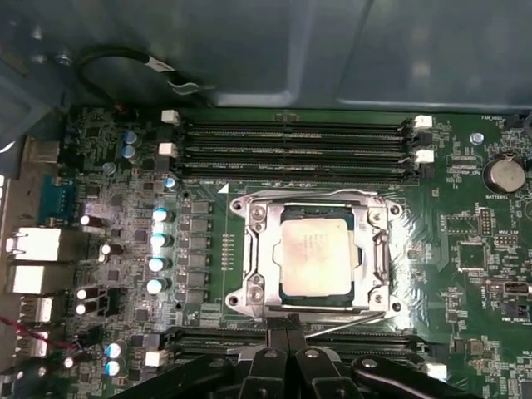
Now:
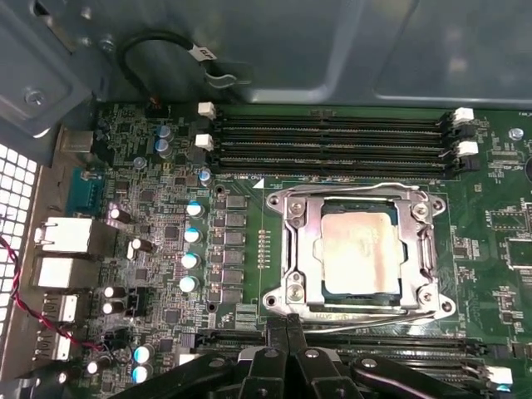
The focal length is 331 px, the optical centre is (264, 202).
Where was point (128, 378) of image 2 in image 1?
[103, 370]
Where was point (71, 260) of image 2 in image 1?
[42, 268]
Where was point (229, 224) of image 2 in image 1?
[194, 229]
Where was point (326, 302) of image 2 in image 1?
[283, 303]
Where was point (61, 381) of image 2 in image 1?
[40, 374]
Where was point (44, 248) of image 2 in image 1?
[17, 257]
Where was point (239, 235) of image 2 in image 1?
[203, 240]
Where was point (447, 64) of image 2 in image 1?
[404, 75]
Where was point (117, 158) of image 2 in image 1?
[87, 163]
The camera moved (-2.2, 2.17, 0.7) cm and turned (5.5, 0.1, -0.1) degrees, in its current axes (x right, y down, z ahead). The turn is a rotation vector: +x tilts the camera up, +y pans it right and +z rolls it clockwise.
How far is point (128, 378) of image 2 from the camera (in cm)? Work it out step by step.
Same point in image 1: (103, 370)
Lens distortion: small
Corrected for the turn = (103, 370) rotated by (-5.5, -0.1, 0.1) degrees = (93, 412)
Parallax in x = 93 - 128 = -35 px
Pixels from centre = 93 - 264 = -171 px
Depth = (focal length * move right - pixels from centre * move ahead) / parallax = (331 * (-2.2) - (-171) * 0.7) / (-35) = (-728.2 - (-119.7)) / (-35) = -608.5 / (-35) = 17.4 cm
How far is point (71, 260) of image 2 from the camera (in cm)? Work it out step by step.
Same point in image 1: (42, 268)
Lens distortion: small
Corrected for the turn = (42, 268) rotated by (-5.5, -0.1, 0.1) degrees = (36, 301)
Parallax in y = 301 - 260 = 41 px
Pixels from centre = 301 - 202 = 99 px
Depth = (focal length * move down - pixels from centre * move ahead) / parallax = (331 * 2.17 - 99 * 0.7) / 41 = (718.27 - 69.3) / 41 = 648.97 / 41 = 15.8 cm
